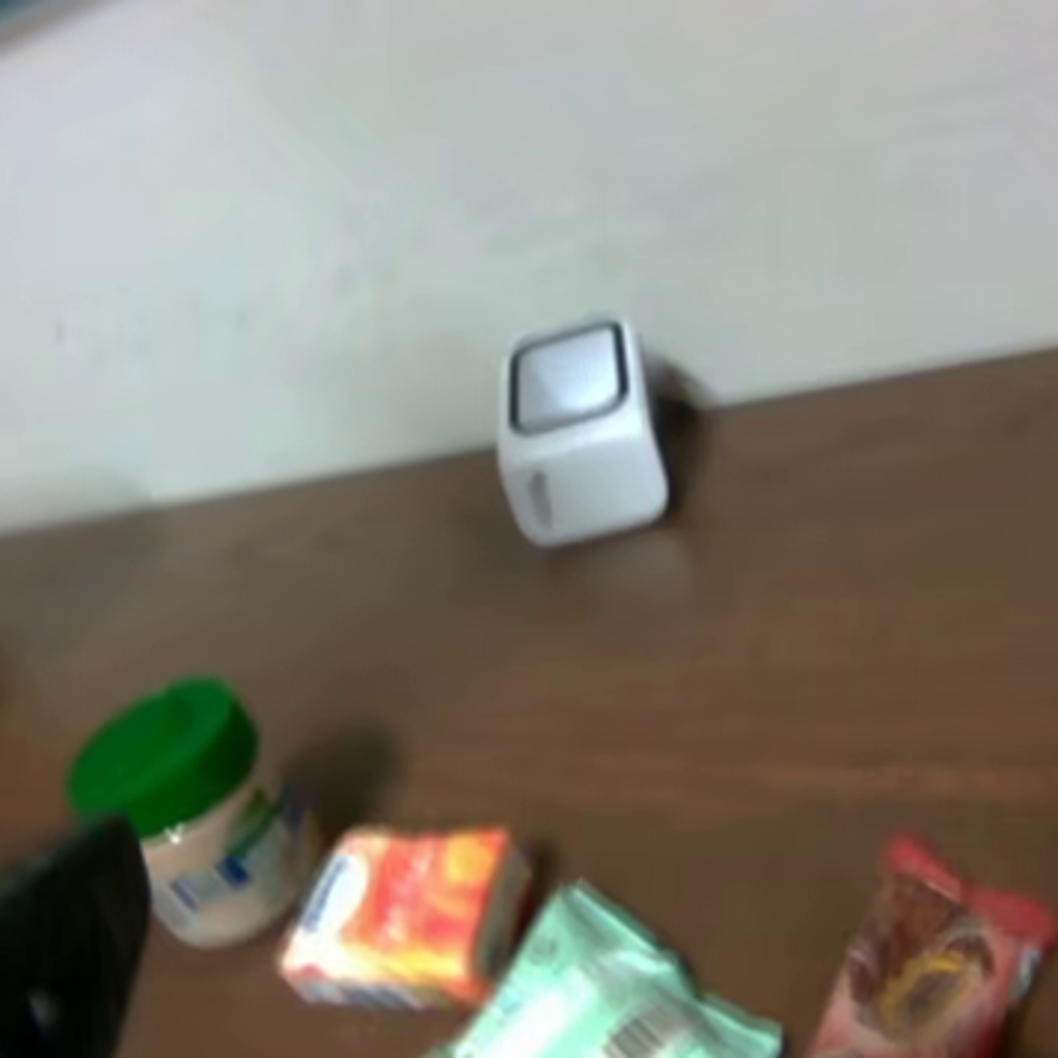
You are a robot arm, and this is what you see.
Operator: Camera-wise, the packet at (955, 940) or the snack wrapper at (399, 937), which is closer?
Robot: The packet.
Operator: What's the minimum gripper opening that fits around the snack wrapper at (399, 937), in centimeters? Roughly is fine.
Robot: 7 centimeters.
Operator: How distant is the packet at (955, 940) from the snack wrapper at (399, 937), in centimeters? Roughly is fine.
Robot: 17 centimeters.
